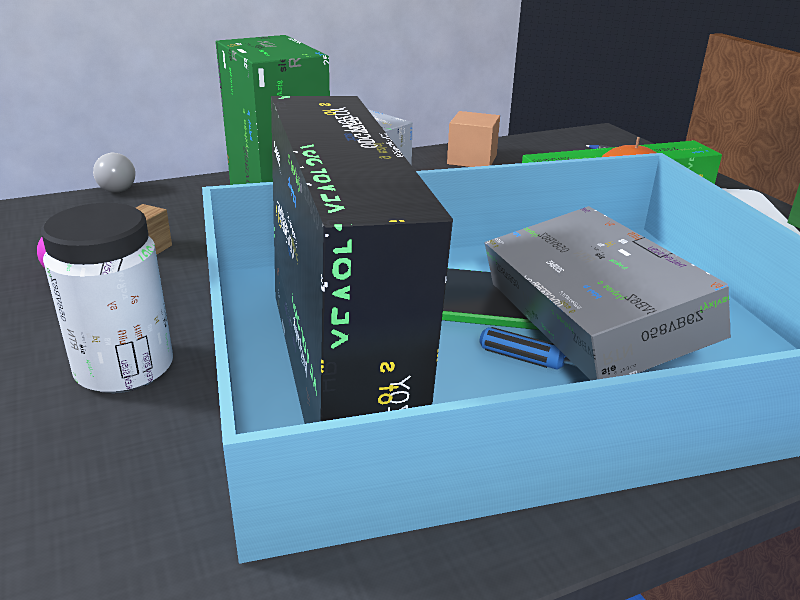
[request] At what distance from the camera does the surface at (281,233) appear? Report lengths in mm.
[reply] ~479 mm.
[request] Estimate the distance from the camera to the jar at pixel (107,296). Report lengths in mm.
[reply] ~422 mm.
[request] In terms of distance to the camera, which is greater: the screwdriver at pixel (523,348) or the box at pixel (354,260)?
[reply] The screwdriver.
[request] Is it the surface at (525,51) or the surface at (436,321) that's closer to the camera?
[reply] The surface at (436,321).
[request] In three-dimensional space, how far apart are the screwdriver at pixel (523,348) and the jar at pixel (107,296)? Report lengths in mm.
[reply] ~262 mm.
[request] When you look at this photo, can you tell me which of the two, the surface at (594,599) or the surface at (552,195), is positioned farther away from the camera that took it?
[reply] The surface at (552,195).
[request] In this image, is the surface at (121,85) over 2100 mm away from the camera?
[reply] No.
